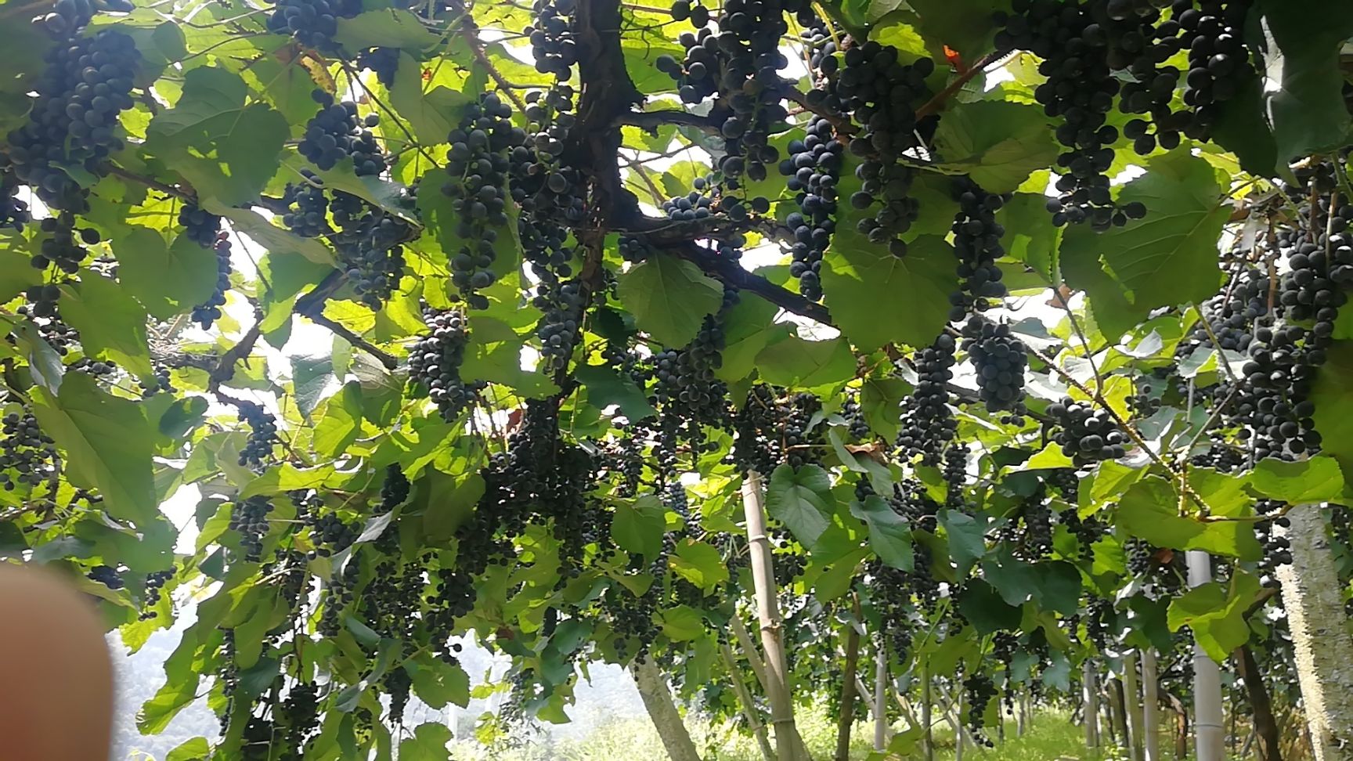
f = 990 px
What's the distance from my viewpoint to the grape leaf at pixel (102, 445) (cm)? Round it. It's roughly 93 cm from the lens.
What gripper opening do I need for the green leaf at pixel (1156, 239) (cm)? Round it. Maybe 12 cm.
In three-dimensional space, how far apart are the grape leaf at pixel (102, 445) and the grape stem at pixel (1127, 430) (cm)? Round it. roughly 104 cm
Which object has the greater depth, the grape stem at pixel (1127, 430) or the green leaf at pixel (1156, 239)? the grape stem
